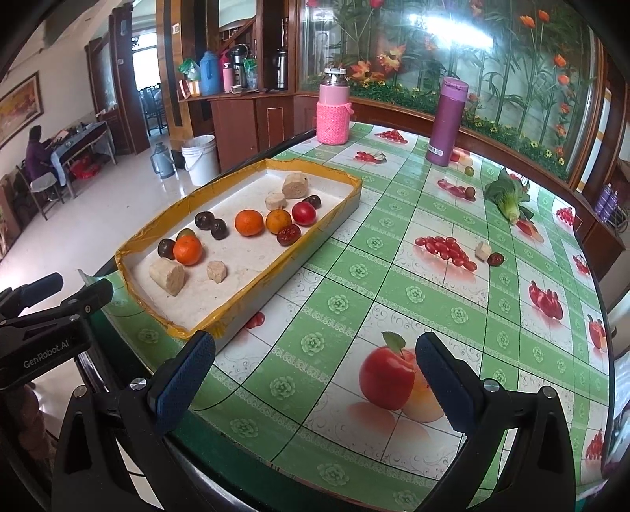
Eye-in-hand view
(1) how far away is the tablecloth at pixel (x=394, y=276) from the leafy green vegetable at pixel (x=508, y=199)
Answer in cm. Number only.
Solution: 33.8
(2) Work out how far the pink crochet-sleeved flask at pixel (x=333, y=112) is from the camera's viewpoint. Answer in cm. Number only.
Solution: 45.6
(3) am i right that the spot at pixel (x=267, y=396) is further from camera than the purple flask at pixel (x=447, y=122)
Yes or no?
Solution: No.
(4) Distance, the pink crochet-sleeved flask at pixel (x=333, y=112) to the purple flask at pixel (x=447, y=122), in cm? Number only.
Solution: 26.0
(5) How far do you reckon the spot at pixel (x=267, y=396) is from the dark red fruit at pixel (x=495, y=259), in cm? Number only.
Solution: 32.7
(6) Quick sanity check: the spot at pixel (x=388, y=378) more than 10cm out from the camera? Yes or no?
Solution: Yes.
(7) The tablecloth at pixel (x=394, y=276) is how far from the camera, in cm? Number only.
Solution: 26.3
